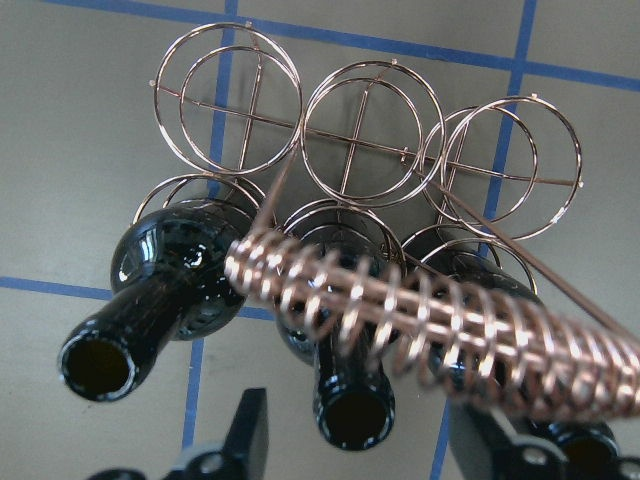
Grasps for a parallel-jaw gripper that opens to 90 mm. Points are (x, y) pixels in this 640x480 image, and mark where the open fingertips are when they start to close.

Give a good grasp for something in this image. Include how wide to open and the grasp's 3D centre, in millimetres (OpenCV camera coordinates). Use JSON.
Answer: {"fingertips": [[576, 322], [601, 293]], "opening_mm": 34, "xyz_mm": [239, 61, 415]}

